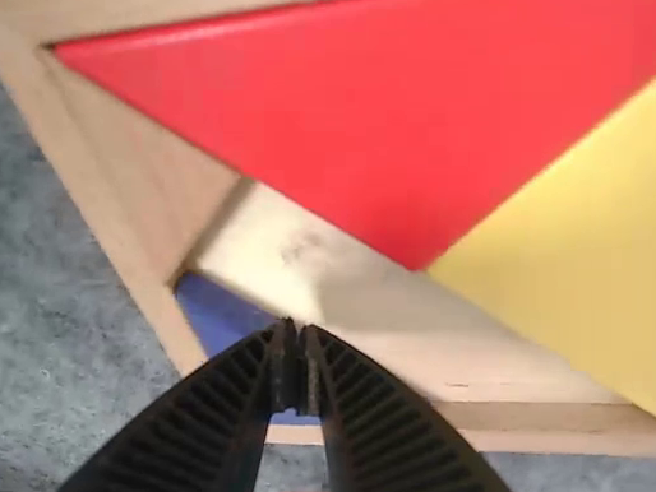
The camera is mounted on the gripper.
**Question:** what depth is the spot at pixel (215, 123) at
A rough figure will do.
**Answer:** About 10 cm

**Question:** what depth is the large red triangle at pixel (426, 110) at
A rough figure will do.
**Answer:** About 10 cm

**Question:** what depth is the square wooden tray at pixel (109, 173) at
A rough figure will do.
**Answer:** About 12 cm

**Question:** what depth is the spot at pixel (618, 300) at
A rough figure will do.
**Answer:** About 12 cm

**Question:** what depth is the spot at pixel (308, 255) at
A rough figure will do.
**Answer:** About 12 cm

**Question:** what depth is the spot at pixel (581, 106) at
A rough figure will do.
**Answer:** About 9 cm

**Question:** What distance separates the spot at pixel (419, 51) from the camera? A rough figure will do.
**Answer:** About 9 cm

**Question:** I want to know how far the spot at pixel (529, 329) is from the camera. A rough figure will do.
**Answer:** About 13 cm

